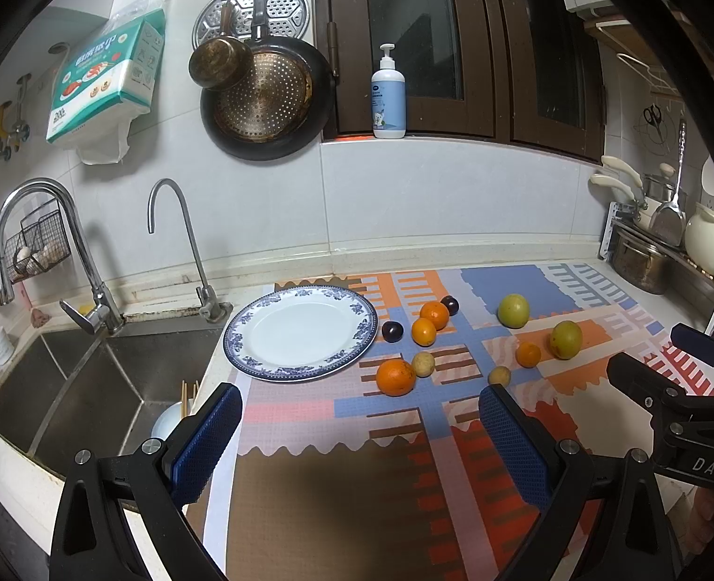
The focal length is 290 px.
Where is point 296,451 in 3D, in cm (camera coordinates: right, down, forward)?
(-5.8, 15.0, 23.7)

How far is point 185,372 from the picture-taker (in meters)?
0.479

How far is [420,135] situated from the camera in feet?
1.646

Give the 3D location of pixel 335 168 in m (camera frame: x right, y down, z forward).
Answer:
(-0.037, -0.210, 0.466)

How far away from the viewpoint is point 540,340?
1.124ft

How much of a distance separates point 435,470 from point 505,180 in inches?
20.74

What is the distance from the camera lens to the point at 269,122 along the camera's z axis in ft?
1.239

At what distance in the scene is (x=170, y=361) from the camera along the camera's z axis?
0.468m

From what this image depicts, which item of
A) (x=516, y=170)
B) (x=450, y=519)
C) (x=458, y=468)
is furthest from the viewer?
(x=516, y=170)

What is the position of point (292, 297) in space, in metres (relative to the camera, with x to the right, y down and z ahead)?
(-0.106, 0.011, 0.468)

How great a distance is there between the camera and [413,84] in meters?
0.461

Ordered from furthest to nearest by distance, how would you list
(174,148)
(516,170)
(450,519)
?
(516,170) → (174,148) → (450,519)

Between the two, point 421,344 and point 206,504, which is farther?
point 421,344

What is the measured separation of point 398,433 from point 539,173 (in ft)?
1.883

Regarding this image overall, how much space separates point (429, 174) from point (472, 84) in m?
0.244

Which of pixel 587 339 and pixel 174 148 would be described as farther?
pixel 174 148

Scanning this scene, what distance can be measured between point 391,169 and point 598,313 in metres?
0.457

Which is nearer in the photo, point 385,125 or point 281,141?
point 281,141

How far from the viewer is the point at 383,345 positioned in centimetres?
36.4

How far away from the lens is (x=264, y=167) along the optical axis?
0.450 metres

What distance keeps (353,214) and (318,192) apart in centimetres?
7.4

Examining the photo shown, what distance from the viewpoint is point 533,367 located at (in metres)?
0.298

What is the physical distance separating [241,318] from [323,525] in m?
0.321
